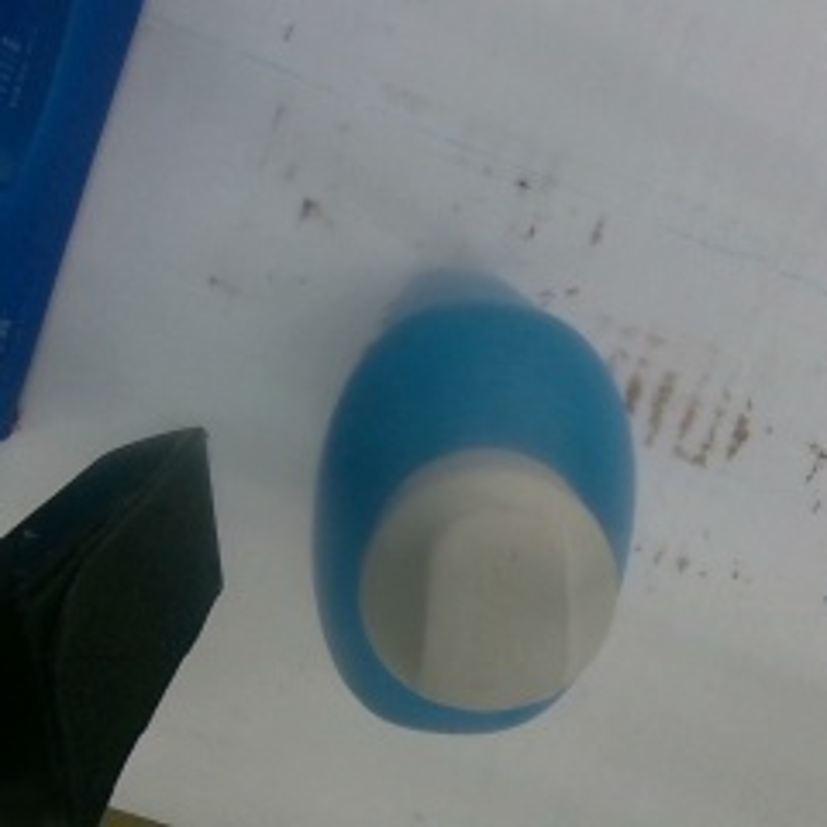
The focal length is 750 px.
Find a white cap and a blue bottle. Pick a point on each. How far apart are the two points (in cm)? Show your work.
White cap: pixel (491, 577), depth: about 8.9 cm
Blue bottle: pixel (473, 508), depth: about 9.0 cm
Offset in the image plane: about 0.8 cm
Depth offset = 9.0 - 8.9 = 0.1 cm
Distance = sqrt(offset in the image plane^2 + depth offset^2) = sqrt(0.8^2 + 0.1^2) = 0.8 cm
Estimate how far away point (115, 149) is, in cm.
25.8
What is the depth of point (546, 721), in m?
0.311
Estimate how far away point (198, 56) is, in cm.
25.4
